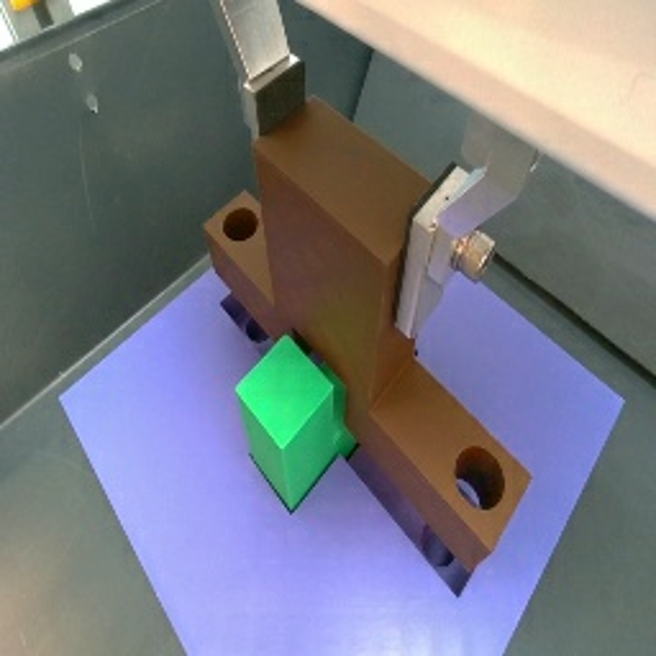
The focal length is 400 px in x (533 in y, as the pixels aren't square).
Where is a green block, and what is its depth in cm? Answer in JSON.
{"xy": [288, 406], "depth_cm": 16.4}
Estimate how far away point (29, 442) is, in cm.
27.1
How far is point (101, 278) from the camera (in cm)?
29.5
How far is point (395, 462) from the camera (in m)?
0.165
